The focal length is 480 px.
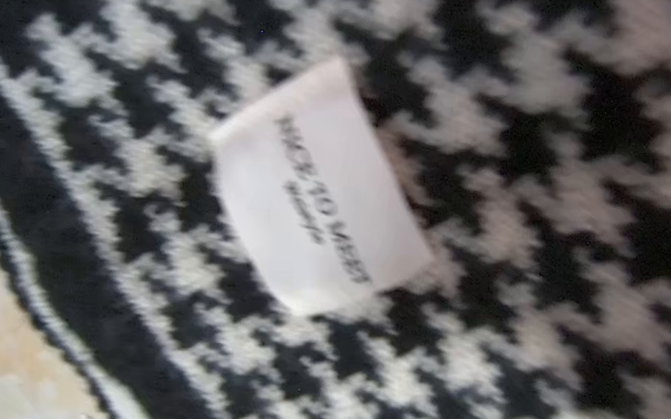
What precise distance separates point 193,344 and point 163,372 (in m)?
0.014

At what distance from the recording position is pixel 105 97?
11.6 cm

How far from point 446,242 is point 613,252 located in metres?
0.034

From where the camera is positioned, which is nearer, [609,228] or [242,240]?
[609,228]

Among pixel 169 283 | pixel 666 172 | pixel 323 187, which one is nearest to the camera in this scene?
pixel 666 172

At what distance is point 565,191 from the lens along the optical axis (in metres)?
0.093

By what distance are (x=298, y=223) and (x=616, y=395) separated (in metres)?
0.080

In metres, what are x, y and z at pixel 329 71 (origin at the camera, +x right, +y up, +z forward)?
(0.000, 0.025, 0.100)

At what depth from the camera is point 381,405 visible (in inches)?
4.81

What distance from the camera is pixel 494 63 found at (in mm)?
90

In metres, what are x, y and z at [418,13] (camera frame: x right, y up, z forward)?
(0.016, 0.034, 0.092)

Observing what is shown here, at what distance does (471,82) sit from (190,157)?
0.065m

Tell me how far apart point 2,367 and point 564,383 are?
10.17 inches

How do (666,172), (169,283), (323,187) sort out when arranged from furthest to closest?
(169,283), (323,187), (666,172)

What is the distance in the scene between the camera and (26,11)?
114 mm

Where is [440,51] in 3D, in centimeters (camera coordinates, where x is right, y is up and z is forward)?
(2.0, 2.8, 9.3)

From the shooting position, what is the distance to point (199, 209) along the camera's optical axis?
0.121m

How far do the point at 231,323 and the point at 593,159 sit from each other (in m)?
0.093

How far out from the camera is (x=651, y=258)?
0.295ft

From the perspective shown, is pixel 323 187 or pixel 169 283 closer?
pixel 323 187

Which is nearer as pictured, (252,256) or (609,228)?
(609,228)

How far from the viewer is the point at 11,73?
0.393 feet

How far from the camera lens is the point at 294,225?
0.364 feet
